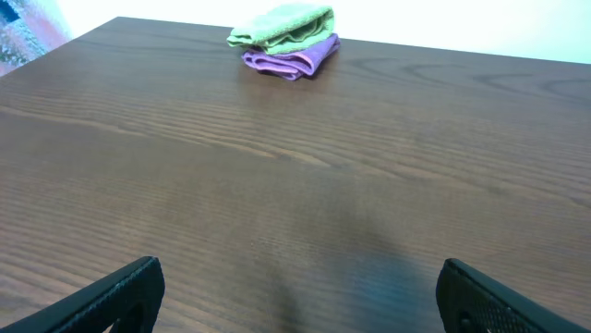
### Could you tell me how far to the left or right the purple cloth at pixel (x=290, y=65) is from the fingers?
left by 1.1 centimetres

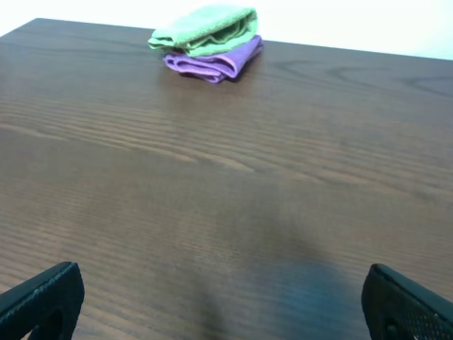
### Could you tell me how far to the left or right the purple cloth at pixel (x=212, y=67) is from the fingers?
left by 1.1 centimetres

